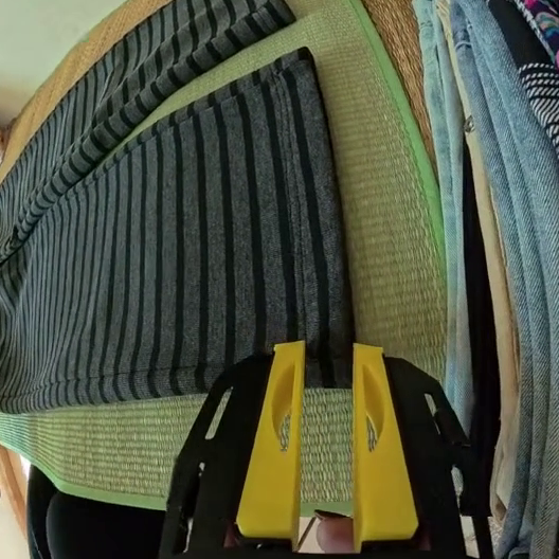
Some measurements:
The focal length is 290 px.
Input: Which is farther out, the surface at (395, 422) or the surface at (151, 277)? Use a full sentence.
Output: Looking at the surface at (395, 422) and the surface at (151, 277), the one further back is the surface at (151, 277).
Input: From where the camera stands, is the surface at (234, 258) or the surface at (88, 251) closer? Use a full sentence.
Output: Checking the surface at (234, 258) against the surface at (88, 251), the one with less depth is the surface at (234, 258).
Input: What is the distance between the camera and the surface at (453, 245)? Use a full sentence.
Output: The estimated depth of the surface at (453, 245) from the camera is 136 mm.
Input: What distance is the surface at (138, 267) from the camera at? Use a full sentence.
Output: The surface at (138, 267) is at a depth of 216 mm.
Input: how far apart the surface at (453, 245) and the surface at (347, 302)
Use a full sentence.
Output: The segment joining the surface at (453, 245) and the surface at (347, 302) has a length of 63 mm.
Input: What distance is the surface at (347, 302) from the camera at? Use a full sentence.
Output: The depth of the surface at (347, 302) is 150 mm.
Input: In the actual world, the surface at (138, 267) is how far from the surface at (395, 422)? Use a full sentence.
Output: The actual distance between the surface at (138, 267) and the surface at (395, 422) is close to 207 mm.
